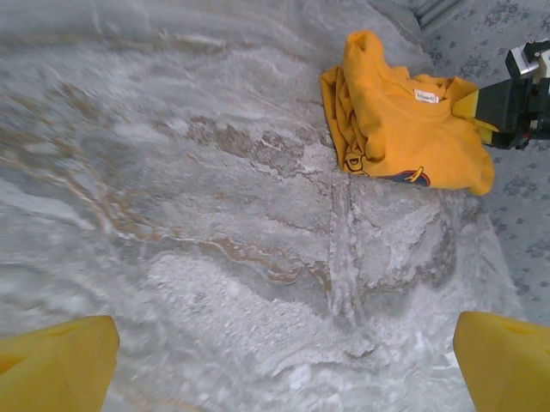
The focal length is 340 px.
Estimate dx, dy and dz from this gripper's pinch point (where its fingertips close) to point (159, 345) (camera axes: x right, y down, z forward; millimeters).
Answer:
(-80, 56, 126)

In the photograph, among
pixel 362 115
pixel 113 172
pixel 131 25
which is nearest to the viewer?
pixel 113 172

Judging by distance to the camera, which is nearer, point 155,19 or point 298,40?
point 155,19

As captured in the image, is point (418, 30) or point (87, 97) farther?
point (418, 30)

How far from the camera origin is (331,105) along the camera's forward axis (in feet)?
1.227

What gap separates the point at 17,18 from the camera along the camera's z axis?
220 millimetres

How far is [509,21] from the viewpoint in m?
0.555

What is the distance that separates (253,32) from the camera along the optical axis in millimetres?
343

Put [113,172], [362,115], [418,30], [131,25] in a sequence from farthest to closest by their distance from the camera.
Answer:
[418,30], [362,115], [131,25], [113,172]

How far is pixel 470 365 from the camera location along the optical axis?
3.39 inches

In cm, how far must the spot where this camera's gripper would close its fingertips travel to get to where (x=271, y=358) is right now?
18.8

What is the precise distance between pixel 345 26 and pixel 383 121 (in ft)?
0.655

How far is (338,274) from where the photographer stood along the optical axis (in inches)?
12.79

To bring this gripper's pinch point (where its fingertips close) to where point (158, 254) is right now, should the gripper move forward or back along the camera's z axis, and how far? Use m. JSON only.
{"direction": "forward", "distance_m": 0.141}

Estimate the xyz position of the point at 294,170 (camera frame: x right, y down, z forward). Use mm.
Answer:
(15, -35, 326)

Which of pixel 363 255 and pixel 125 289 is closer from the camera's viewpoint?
pixel 125 289

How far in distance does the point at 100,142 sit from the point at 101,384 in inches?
7.30

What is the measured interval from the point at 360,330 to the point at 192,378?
0.551 ft

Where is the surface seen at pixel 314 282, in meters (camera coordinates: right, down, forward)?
(0.032, 0.069, 0.306)

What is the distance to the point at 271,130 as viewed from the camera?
32.3cm

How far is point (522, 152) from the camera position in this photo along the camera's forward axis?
1.873 ft

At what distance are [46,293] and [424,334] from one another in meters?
0.363

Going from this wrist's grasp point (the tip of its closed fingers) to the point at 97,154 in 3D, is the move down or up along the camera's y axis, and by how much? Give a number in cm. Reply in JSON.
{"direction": "up", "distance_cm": 7.0}

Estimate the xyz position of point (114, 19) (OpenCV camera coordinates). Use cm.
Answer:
(-12.8, -14.5, 25.9)

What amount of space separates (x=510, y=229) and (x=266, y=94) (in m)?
0.533

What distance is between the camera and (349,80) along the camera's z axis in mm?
344

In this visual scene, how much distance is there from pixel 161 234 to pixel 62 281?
0.065 m
